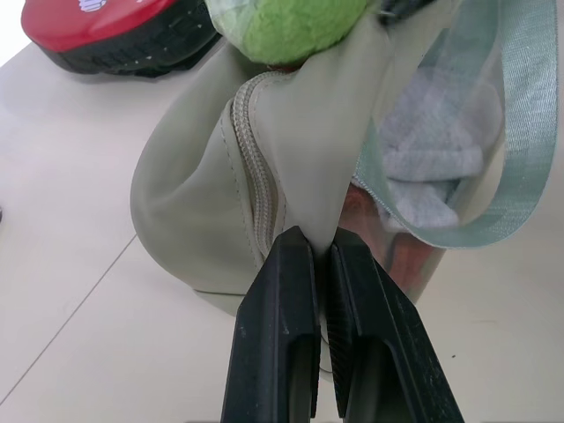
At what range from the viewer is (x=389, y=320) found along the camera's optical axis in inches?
2.47

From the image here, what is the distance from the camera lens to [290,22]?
0.302 ft

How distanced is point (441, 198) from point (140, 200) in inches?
6.27

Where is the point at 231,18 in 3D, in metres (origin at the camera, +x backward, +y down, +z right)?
(-0.101, -0.057, -0.015)

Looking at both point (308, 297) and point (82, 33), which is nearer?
point (308, 297)

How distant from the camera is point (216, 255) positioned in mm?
127

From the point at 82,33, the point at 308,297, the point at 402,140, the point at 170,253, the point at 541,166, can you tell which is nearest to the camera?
the point at 308,297

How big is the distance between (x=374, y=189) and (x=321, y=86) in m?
0.035

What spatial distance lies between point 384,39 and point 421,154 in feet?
0.359

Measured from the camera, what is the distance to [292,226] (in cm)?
9.0

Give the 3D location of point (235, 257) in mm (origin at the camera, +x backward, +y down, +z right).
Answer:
(-127, 16, -17)

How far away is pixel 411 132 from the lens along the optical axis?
0.635 feet

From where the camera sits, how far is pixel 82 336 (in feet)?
0.815

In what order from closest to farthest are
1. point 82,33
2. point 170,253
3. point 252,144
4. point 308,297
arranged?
point 308,297, point 252,144, point 170,253, point 82,33

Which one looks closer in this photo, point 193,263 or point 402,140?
point 193,263

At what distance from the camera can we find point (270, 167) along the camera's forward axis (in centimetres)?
9.6

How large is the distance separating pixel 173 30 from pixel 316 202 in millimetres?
315

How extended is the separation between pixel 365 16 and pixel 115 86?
1.248 ft

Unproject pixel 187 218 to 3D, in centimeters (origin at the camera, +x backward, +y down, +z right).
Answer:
(-11.4, 0.1, -3.1)

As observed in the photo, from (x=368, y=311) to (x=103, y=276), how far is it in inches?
10.21

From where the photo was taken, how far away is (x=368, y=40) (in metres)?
0.092

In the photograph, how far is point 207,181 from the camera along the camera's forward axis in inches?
4.08

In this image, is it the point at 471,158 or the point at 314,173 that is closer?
the point at 314,173
